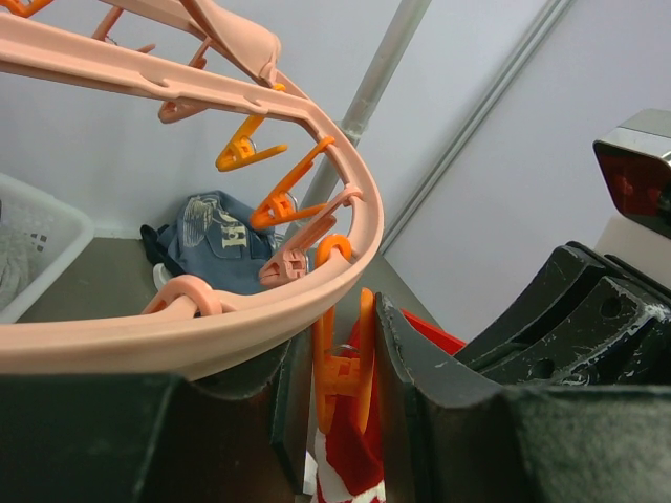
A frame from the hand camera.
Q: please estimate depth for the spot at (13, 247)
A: roughly 44.2 centimetres
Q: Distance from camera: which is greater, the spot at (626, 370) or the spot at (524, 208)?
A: the spot at (524, 208)
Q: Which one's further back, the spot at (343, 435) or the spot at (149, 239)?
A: the spot at (149, 239)
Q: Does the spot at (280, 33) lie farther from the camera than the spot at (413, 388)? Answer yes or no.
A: yes
